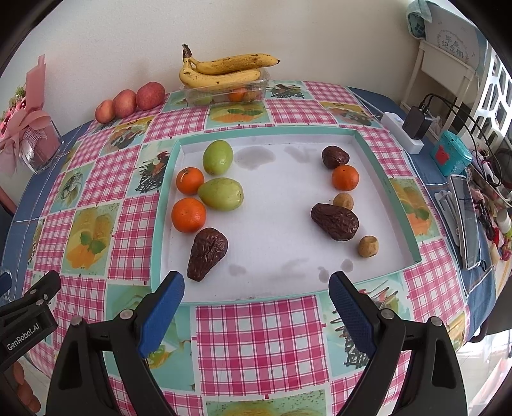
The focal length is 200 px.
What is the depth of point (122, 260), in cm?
20.1
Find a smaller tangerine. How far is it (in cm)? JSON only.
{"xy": [345, 178], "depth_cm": 22.2}
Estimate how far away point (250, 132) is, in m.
0.27
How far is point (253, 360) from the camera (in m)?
0.15
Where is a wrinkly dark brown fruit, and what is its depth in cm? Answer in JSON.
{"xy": [206, 253], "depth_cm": 17.8}
